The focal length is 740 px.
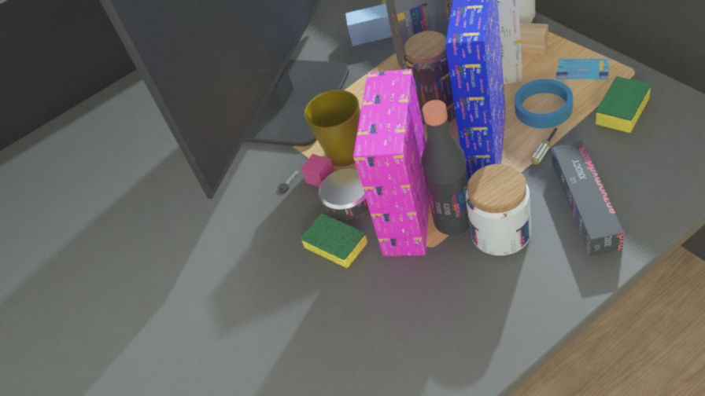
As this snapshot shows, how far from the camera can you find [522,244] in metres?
1.05

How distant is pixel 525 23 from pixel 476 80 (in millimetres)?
425

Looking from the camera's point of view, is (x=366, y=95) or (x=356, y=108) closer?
(x=366, y=95)

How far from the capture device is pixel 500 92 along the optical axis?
1154mm

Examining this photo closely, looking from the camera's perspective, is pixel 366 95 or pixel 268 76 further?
pixel 268 76

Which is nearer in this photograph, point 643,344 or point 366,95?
point 366,95

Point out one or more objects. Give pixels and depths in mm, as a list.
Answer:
- card (582, 68): 1278 mm
- screwdriver (542, 149): 1159 mm
- sponge (622, 104): 1162 mm
- block (368, 24): 1424 mm

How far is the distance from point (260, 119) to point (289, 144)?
90 millimetres

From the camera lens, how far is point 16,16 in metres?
1.36

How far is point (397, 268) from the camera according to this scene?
1.09 meters

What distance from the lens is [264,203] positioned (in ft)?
4.04

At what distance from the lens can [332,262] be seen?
1121 mm

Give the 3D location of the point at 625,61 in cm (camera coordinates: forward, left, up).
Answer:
(127.1, -46.8, 23.4)

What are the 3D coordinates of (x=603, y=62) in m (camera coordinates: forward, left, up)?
(1.278, -0.432, 0.234)

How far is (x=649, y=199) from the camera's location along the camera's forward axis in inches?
42.32

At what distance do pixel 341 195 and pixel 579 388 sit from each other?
0.81 metres

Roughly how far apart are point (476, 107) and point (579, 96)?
0.32 m

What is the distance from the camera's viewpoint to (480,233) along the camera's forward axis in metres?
1.04
